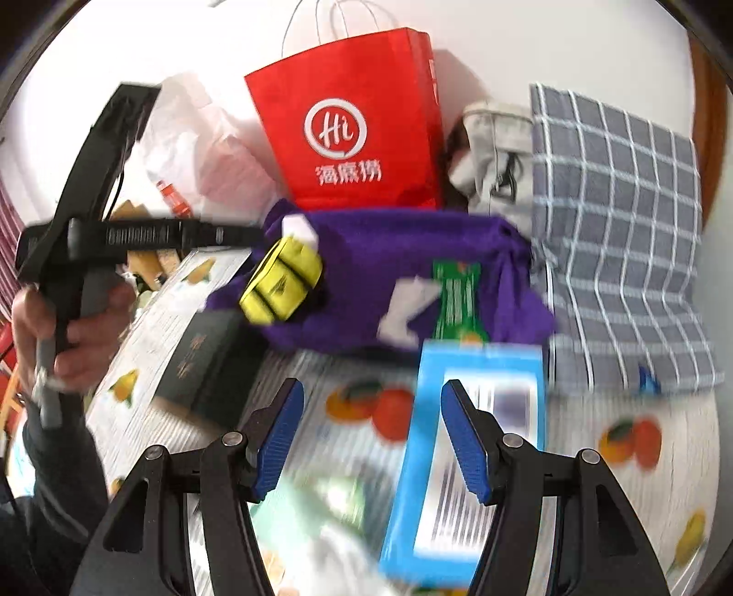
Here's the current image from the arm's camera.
- the spot at column 339, row 155 camera distance: 13 inches
- viewer distance to the spot at column 603, row 196: 8 inches
- the spot at column 382, row 423 distance from viewpoint: 9 inches
